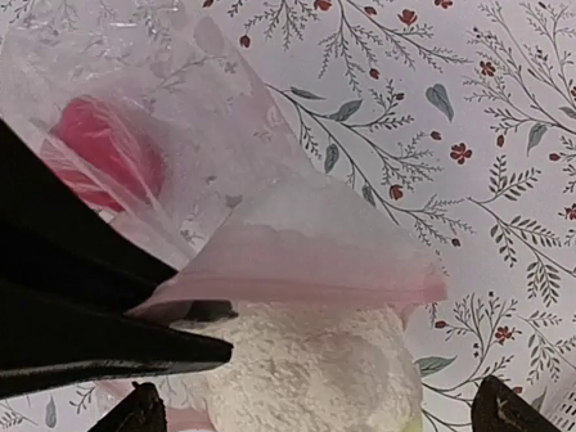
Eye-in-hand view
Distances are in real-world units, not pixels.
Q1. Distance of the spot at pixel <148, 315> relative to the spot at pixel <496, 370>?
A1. 29.0 cm

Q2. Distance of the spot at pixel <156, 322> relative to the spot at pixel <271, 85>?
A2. 27.8 cm

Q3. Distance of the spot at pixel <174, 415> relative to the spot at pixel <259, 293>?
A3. 25.5 cm

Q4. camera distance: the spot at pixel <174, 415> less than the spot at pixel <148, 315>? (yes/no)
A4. no

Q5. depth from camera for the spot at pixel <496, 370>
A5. 29.0 cm

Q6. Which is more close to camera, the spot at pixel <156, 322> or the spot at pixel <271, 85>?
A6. the spot at pixel <156, 322>

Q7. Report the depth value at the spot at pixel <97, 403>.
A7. 31.2 cm

